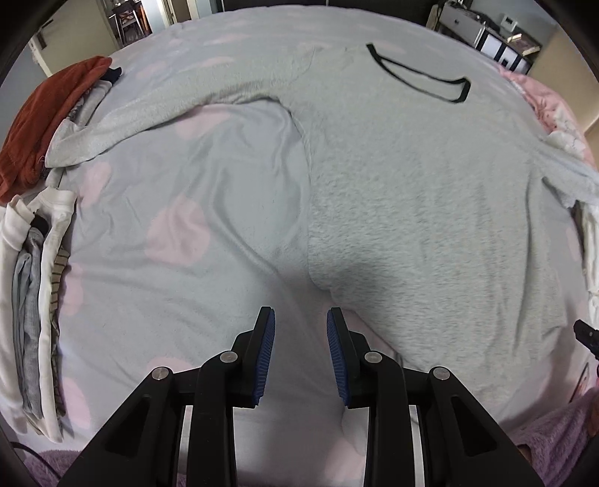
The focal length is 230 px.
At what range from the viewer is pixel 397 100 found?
0.752ft

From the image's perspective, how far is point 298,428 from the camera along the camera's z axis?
13.1 cm

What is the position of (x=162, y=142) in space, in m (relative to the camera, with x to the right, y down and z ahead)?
(-0.155, -0.124, 0.210)

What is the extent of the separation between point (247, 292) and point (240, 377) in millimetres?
96

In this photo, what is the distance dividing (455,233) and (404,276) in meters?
0.072

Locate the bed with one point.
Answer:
[187, 187]

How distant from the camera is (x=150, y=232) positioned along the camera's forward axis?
178 mm

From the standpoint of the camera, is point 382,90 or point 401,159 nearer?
point 401,159

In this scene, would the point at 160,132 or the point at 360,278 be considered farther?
the point at 160,132

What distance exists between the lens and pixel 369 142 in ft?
0.663

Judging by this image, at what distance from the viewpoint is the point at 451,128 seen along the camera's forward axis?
218 mm

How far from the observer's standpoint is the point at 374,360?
0.241ft

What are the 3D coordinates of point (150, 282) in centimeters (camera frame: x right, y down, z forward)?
(-12.5, 2.8, 16.5)

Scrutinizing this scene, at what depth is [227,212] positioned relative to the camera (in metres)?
0.182

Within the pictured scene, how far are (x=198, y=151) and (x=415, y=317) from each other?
0.250 meters

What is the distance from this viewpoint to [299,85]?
23.1 cm

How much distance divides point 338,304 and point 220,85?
0.301m

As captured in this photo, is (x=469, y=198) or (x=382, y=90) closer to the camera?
(x=469, y=198)
